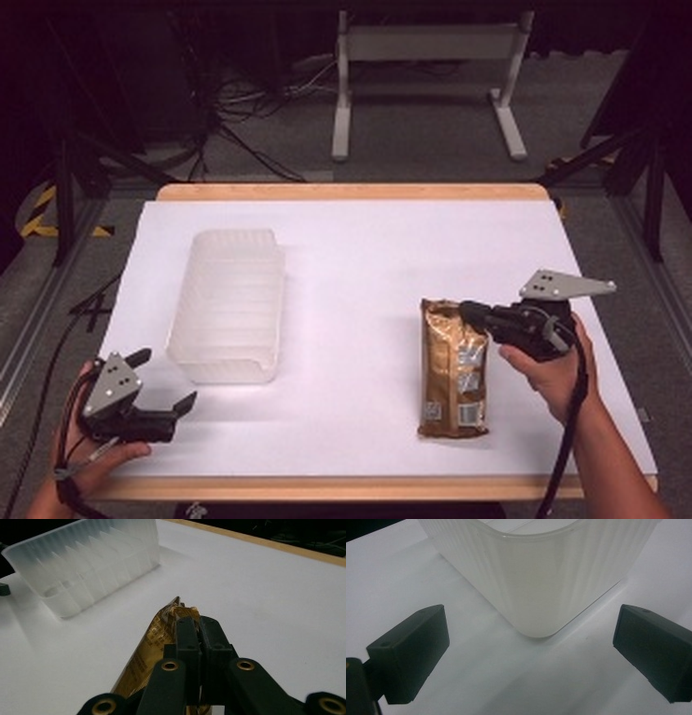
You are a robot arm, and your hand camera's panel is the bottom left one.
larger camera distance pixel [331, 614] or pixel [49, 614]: pixel [49, 614]
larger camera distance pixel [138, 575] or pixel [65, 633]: pixel [138, 575]
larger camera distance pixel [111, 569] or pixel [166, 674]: pixel [111, 569]
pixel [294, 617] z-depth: 26.6 cm
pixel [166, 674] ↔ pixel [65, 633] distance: 29.4 cm
